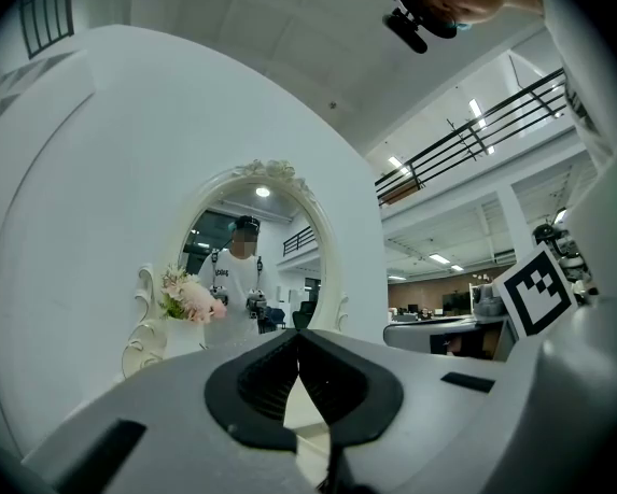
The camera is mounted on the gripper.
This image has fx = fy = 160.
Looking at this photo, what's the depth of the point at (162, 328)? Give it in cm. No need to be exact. Maybe 26 cm.
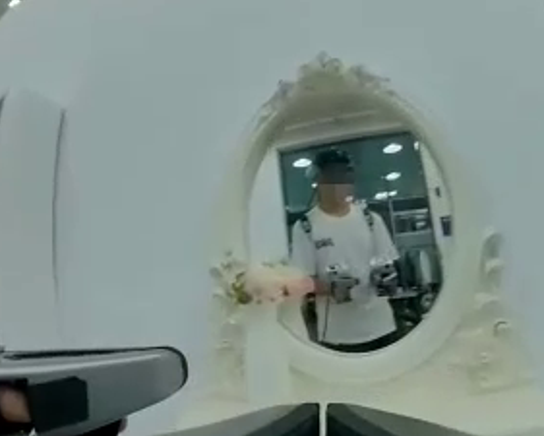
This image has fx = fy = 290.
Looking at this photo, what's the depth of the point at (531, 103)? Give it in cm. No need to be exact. Maybe 47 cm.
